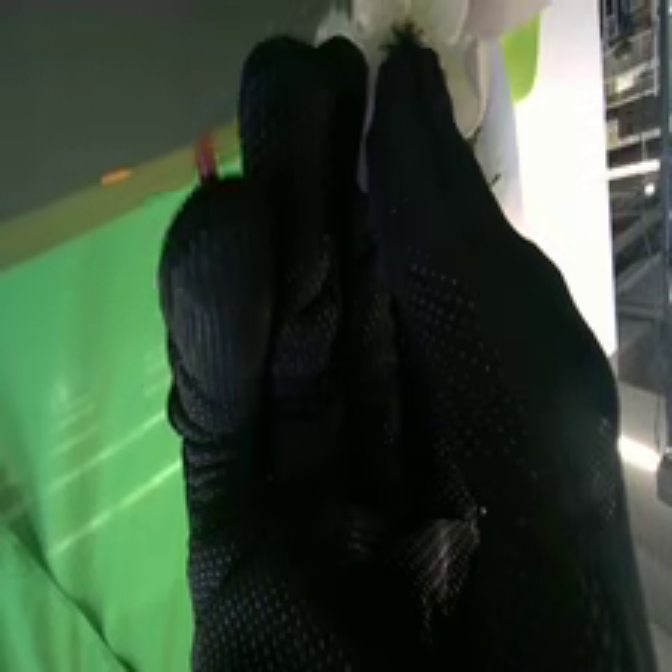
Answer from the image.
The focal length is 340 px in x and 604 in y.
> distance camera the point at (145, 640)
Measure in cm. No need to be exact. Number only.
113
